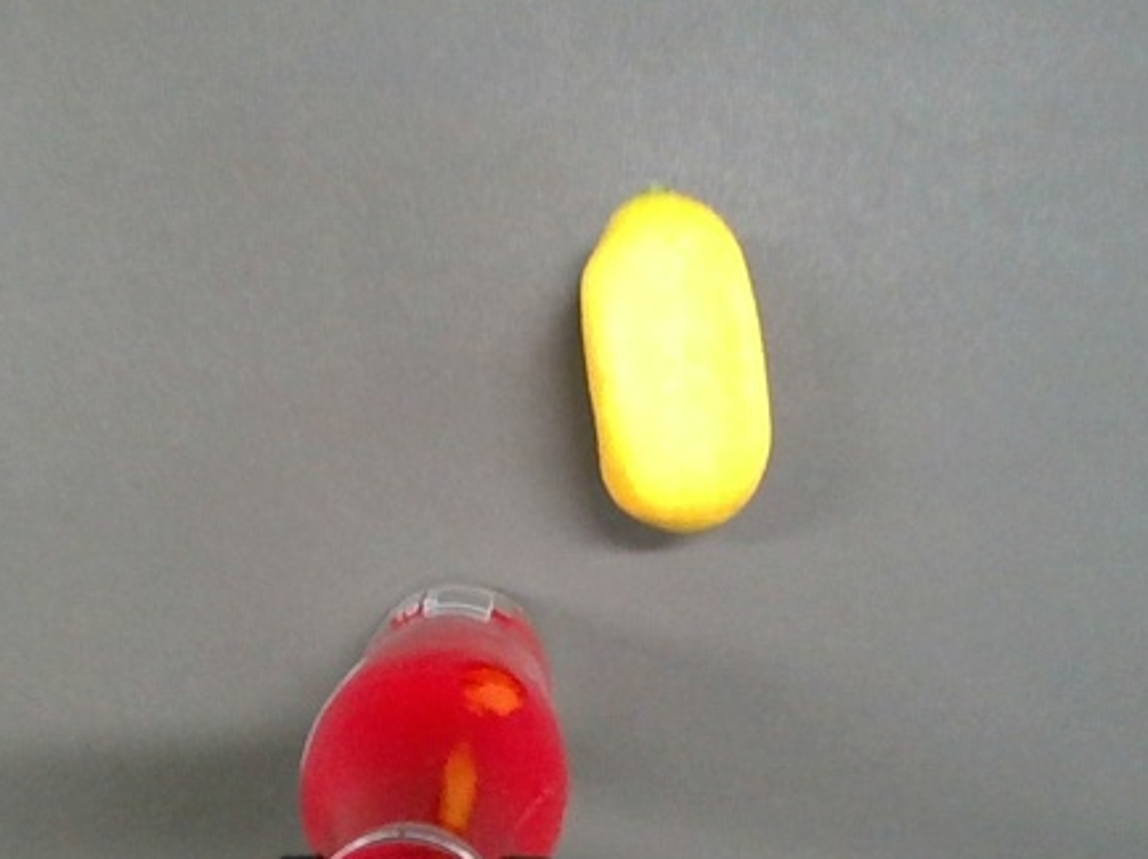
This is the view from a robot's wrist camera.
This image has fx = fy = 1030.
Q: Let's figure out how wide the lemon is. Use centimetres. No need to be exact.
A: 5 cm.
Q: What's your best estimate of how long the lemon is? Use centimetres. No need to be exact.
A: 9 cm.
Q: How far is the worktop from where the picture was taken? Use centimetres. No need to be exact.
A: 30 cm.
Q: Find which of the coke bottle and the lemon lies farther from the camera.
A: The lemon.
